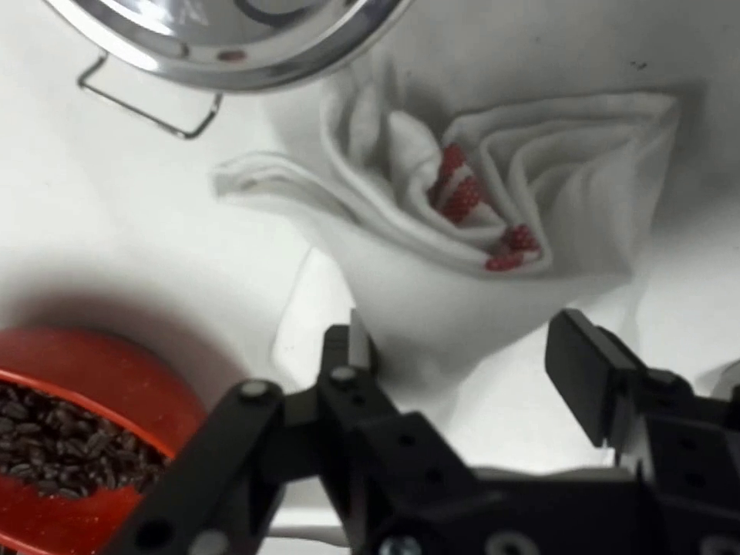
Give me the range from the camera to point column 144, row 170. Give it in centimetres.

20.2 centimetres

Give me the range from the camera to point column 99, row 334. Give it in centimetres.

24.7 centimetres

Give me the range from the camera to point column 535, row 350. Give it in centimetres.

22.7 centimetres

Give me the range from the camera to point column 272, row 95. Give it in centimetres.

17.8 centimetres

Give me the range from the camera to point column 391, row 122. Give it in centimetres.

15.6 centimetres

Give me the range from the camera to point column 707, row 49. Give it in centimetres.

15.2 centimetres

